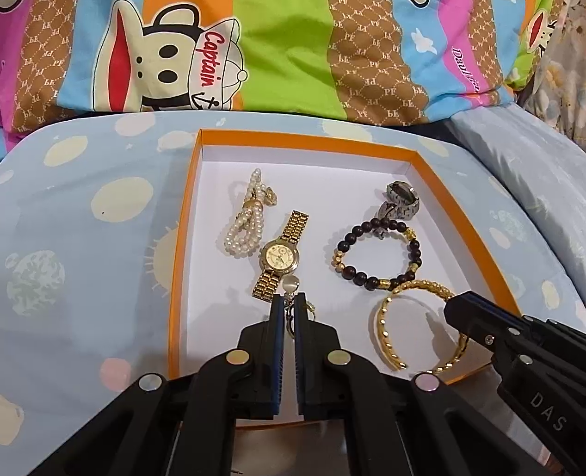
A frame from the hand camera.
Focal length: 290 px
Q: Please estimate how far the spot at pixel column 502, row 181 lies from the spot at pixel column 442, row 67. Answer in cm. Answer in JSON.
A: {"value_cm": 26.3}
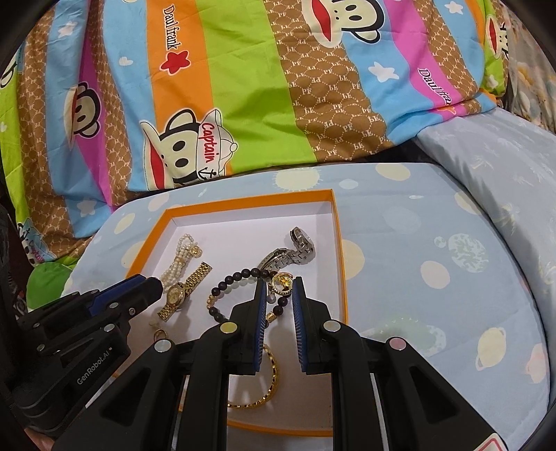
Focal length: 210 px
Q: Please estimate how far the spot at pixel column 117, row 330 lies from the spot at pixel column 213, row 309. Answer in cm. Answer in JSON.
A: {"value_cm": 9.9}
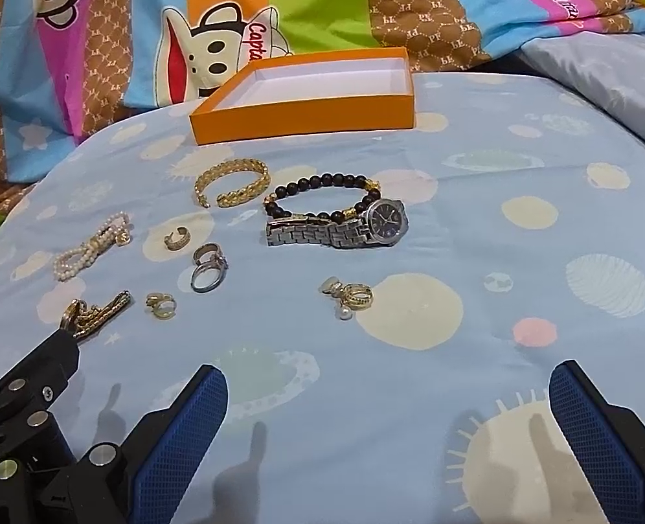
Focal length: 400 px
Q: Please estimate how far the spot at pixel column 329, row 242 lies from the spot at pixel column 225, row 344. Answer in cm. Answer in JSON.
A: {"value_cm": 8.1}
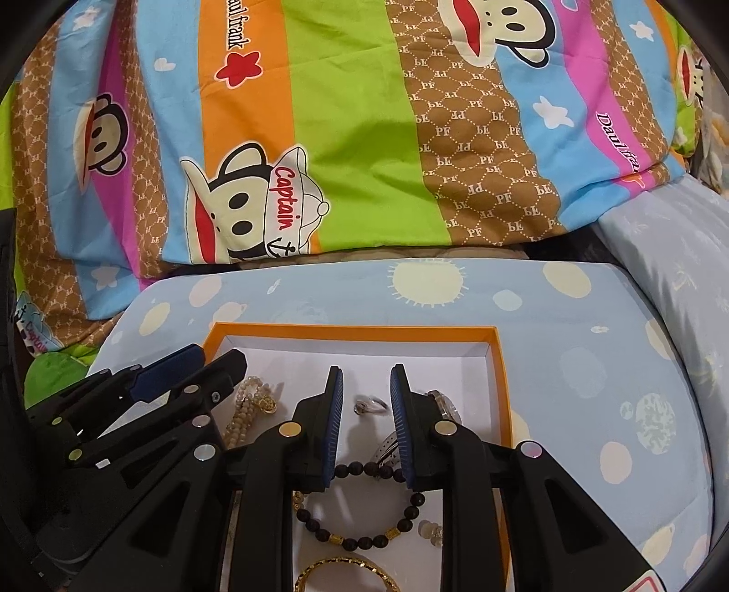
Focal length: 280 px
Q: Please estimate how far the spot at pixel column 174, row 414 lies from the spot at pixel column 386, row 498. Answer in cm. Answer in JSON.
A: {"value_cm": 11.6}
